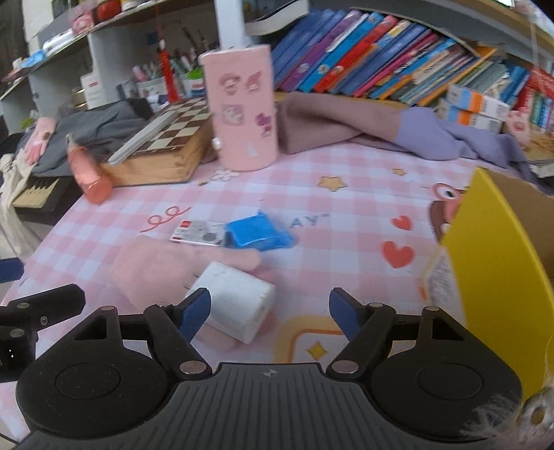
Report the depth value at the pink fluffy glove at 156,267. I'd say 20.6 centimeters.
At what distance from the camera does the white plug adapter at 239,305 appear? 16.3 centimeters.
distance camera the spot at 471,261 Estimated at 12.6 centimeters.
Is the spot at 330,185 at less than 60 centimeters from the camera? (Y/N) Y
Work out how far the small card pack at 199,233 is from the camera's viewpoint. 24.1 centimeters from the camera.
Which one is less deep in the scene, the spot at 366,340 or the spot at 246,123? The spot at 366,340 is closer to the camera.
What's the depth to the spot at 425,219? Somewhere near 25.6 centimeters.
